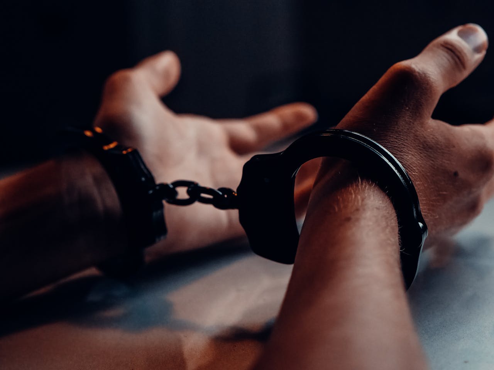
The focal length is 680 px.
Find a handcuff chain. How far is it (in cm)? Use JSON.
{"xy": [197, 195], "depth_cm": 36.0}
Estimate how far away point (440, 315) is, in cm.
33.8
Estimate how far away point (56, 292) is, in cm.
41.0
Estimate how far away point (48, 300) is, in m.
0.40
